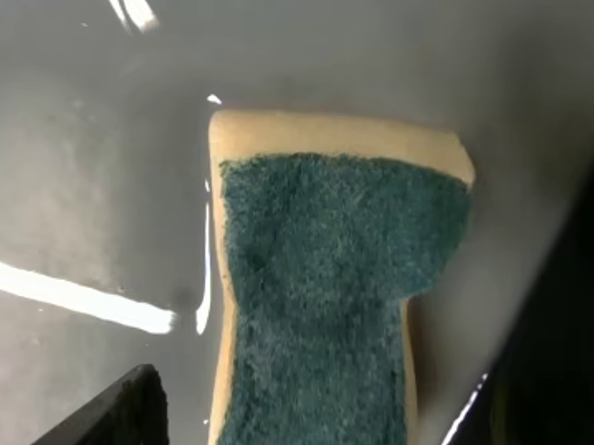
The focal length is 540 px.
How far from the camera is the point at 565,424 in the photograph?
6.9 cm

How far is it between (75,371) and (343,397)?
3.08 inches

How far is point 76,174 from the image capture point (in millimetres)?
131

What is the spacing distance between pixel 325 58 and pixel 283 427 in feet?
0.273

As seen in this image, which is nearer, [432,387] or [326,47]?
[326,47]

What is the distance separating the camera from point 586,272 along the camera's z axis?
12.0cm

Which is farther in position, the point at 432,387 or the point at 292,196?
the point at 432,387

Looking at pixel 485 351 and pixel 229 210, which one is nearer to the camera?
pixel 229 210

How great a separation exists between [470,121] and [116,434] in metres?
0.095

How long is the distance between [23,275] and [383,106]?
10.0cm

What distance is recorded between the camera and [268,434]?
0.124 meters

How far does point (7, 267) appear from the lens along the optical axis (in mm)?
141

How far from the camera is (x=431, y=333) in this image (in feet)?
0.472

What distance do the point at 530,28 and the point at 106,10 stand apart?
0.304 feet

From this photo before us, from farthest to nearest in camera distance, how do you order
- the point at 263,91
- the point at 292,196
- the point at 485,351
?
the point at 485,351 → the point at 263,91 → the point at 292,196

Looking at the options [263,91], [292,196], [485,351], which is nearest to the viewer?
[292,196]

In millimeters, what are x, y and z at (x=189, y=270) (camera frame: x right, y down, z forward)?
(-27, 12, 140)

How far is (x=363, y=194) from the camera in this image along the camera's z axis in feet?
0.326

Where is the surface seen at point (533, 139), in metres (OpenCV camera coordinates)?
(0.056, -0.020, 0.123)

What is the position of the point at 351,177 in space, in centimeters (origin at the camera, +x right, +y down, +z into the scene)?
(1.0, -0.8, 9.8)

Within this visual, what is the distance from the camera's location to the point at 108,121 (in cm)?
12.6

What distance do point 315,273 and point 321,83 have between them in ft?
0.144

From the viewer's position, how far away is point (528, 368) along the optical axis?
0.436 feet
